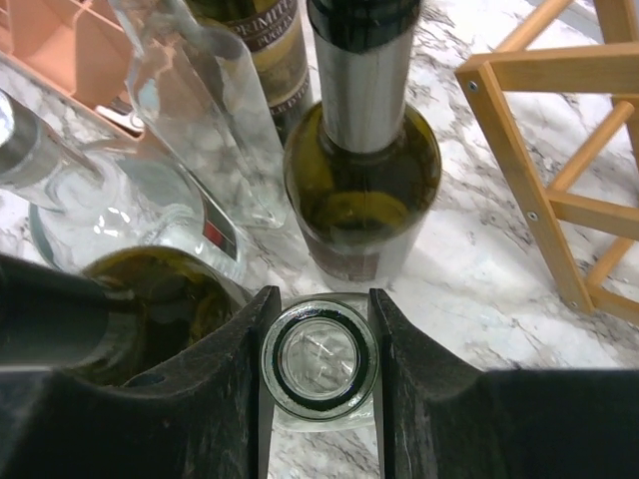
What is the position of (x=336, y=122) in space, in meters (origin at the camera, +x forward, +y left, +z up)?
(0.145, -0.006, 0.039)

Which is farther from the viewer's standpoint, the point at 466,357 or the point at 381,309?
the point at 466,357

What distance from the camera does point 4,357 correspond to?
0.334 ft

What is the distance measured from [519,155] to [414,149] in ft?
0.38

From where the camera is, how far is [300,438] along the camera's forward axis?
0.34m

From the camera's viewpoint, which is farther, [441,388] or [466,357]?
[466,357]

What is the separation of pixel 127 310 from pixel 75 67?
32.0cm

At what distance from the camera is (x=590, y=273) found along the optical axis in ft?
1.10

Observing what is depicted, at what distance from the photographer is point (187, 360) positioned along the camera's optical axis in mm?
87

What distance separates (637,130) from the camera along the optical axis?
31.6cm

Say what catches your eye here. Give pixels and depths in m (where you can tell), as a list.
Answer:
- green bottle (361,170): 0.166 m
- clear glass bottle (319,358)

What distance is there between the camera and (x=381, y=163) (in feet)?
0.54

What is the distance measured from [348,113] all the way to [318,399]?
86mm

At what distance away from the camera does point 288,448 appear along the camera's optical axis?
1.105 feet

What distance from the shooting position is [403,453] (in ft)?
0.24

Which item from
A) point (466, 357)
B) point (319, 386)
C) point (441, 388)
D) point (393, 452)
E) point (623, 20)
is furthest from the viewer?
point (466, 357)

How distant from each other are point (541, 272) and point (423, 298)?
4.07 inches

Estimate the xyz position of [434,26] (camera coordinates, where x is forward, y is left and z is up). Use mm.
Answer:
(434, -117, 217)
